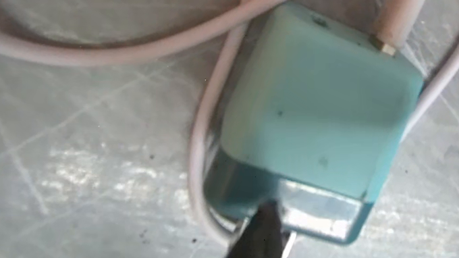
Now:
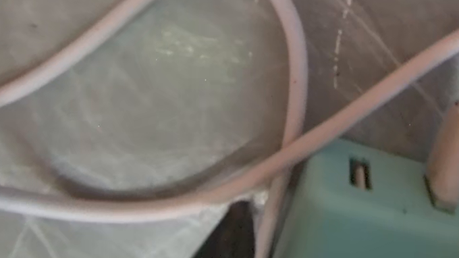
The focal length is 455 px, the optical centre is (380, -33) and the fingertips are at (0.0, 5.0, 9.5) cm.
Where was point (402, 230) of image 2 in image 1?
[357, 58]
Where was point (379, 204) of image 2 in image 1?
[339, 37]
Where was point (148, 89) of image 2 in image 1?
out of view
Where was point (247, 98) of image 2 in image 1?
out of view
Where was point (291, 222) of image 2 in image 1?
[258, 52]
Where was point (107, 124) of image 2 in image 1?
out of view
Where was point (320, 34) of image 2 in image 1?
out of view
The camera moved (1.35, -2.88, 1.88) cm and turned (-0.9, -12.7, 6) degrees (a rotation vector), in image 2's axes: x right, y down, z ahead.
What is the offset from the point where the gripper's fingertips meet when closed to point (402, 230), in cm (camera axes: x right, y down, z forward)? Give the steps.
Match in image 1: (357, 58)
Lens distortion: small
Corrected for the turn = (357, 58) rotated by (0.9, 12.7, -6) degrees = (468, 49)
Disparity in y = 49 - 230 = -181 px
Pixels from centre = 49 - (-33) = 82 px
Depth = (focal length × move down - pixels from centre × move ahead) / disparity = (455 × (-2.88) - 82 × 1.88) / (-181) = (-1310.4 - 154.16) / (-181) = -1464.56 / (-181) = 8.1 cm
Right of the camera ≈ 0.4 cm
Down from the camera ≈ 4.4 cm
Offset = (right, down, depth) - fingertips = (0.4, 4.4, 8.1) - (0.0, 5.0, 9.5) = (0.4, -0.6, -1.4) cm
Between the fingers? maybe
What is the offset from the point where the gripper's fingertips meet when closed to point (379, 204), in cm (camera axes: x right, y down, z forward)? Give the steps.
Match in image 1: (339, 37)
Lens distortion: small
Corrected for the turn = (339, 37) rotated by (0.9, 12.7, -6) degrees = (447, 29)
Disparity in y = 29 - 204 = -175 px
Pixels from centre = 29 - (-33) = 62 px
Depth = (focal length × move down - pixels from centre × move ahead) / disparity = (455 × (-2.88) - 62 × 1.88) / (-175) = (-1310.4 - 116.56) / (-175) = -1426.96 / (-175) = 8.2 cm
Right of the camera ≈ 0.0 cm
Down from the camera ≈ 4.0 cm
Offset = (right, down, depth) - fingertips = (0.0, 4.0, 8.2) - (0.0, 5.0, 9.5) = (0.0, -1.0, -1.3) cm
Between the fingers? maybe
